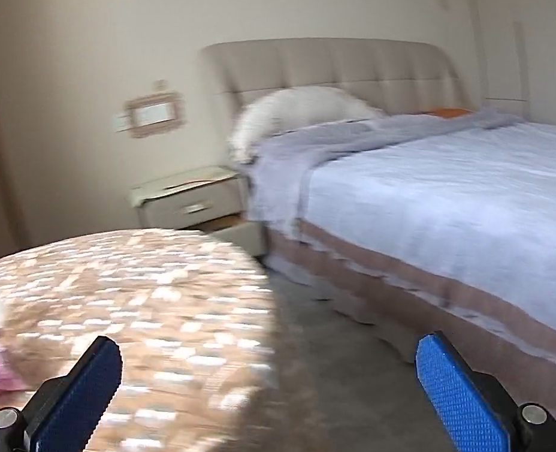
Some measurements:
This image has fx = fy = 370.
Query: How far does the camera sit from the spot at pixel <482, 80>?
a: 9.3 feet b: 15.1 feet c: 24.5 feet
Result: a
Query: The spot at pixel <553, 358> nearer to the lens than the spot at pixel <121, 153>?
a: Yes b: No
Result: a
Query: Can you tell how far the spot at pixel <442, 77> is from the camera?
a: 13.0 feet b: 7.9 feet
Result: b
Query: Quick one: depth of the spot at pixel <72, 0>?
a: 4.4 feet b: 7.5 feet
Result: a
